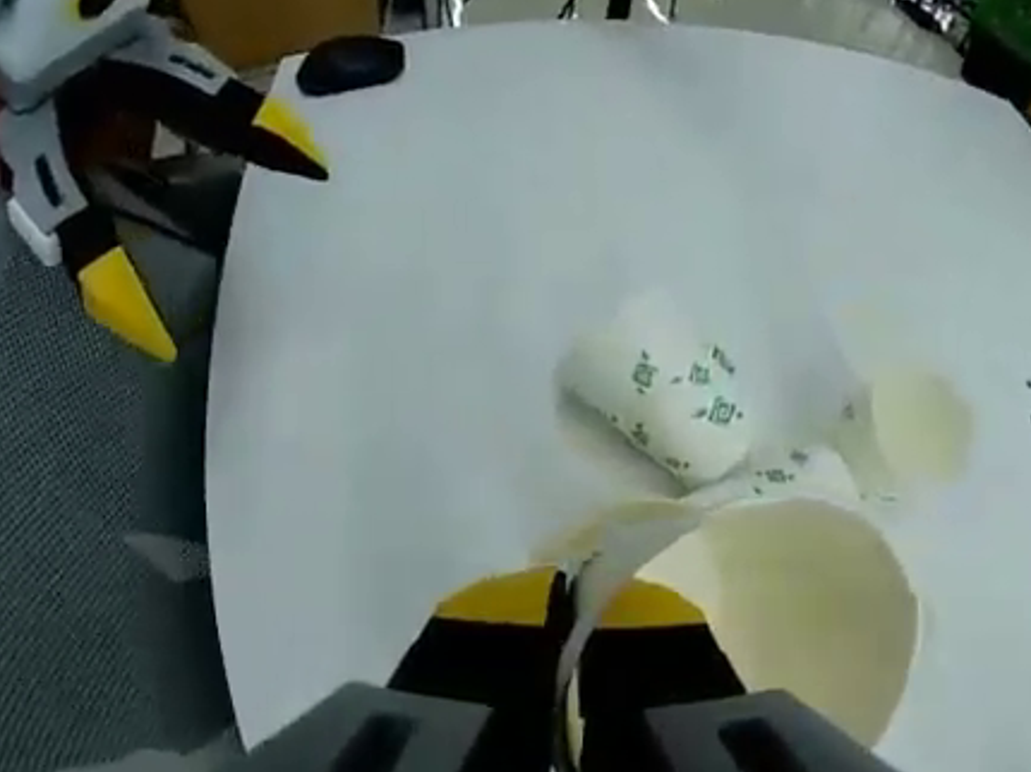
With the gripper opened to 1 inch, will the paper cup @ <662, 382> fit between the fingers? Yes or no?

no

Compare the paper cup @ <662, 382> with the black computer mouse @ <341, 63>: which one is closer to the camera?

paper cup

